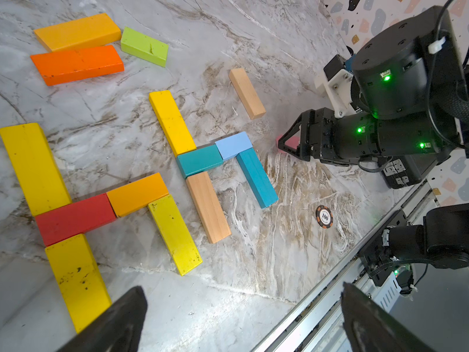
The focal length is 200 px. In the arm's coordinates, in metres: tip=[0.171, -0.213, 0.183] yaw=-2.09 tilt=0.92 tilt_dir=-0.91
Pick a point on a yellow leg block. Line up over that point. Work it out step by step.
Yellow leg block: at (174, 234)
Spot straight below the gripper: (180, 276)
Gap right in the image ≈ -0.012 m
Gap up in the image ≈ 0.043 m
Image right, in the arm's axes = (cos(yaw), sin(yaw)) = (cos(-2.09), sin(-2.09)) = (-0.496, -0.868)
Image up, in the arm's axes = (-sin(yaw), cos(yaw)) = (0.868, -0.496)
Move = gap right · image right + gap up · image up = -0.012 · (-0.496, -0.868) + 0.043 · (0.868, -0.496) = (0.043, -0.011) m
New position = tip + move = (0.171, -0.213) + (0.043, -0.011) = (0.214, -0.224) m
Distance to move = √(0.043² + (-0.011)²) = 0.044 m
Lined up before moving (within 0.02 m)? 0.044 ≥ 0.02, so no
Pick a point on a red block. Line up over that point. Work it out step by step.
Red block: at (76, 218)
Spot straight below the gripper: (180, 276)
Gap right in the image ≈ -0.110 m
Gap up in the image ≈ 0.053 m
Image right, in the arm's axes = (cos(yaw), sin(yaw)) = (cos(-2.09), sin(-2.09)) = (-0.496, -0.868)
Image up, in the arm's axes = (-sin(yaw), cos(yaw)) = (0.868, -0.496)
Move = gap right · image right + gap up · image up = -0.110 · (-0.496, -0.868) + 0.053 · (0.868, -0.496) = (0.101, 0.069) m
New position = tip + move = (0.171, -0.213) + (0.101, 0.069) = (0.272, -0.144) m
Distance to move = √(0.101² + 0.069²) = 0.122 m
Lined up before moving (within 0.02 m)? 0.122 ≥ 0.02, so no
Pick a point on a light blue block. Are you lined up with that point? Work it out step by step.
Light blue block: at (234, 144)
Spot straight below the gripper: (180, 276)
Gap right in the image ≈ 0.062 m
Gap up in the image ≈ 0.175 m
Image right, in the arm's axes = (cos(yaw), sin(yaw)) = (cos(-2.09), sin(-2.09)) = (-0.496, -0.868)
Image up, in the arm's axes = (-sin(yaw), cos(yaw)) = (0.868, -0.496)
Move = gap right · image right + gap up · image up = 0.062 · (-0.496, -0.868) + 0.175 · (0.868, -0.496) = (0.121, -0.141) m
New position = tip + move = (0.171, -0.213) + (0.121, -0.141) = (0.292, -0.354) m
Distance to move = √(0.121² + (-0.141)²) = 0.186 m
Lined up (within 0.02 m)? 0.186 ≥ 0.02, so no
